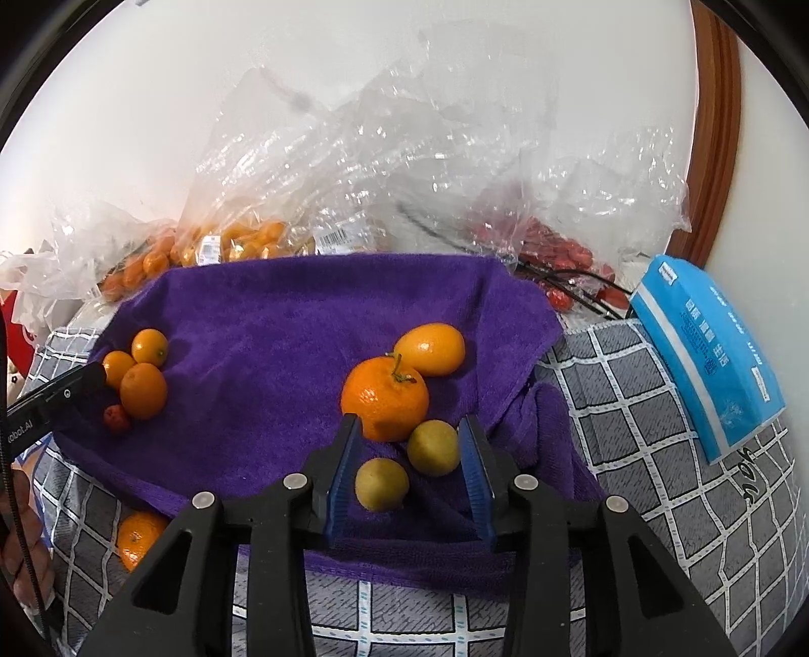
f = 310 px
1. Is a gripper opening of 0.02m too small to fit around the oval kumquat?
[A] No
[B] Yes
B
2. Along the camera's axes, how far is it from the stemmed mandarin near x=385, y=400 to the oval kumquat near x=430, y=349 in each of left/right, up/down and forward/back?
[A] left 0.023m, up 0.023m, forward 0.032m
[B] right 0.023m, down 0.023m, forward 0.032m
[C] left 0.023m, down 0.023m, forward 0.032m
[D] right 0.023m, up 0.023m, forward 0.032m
D
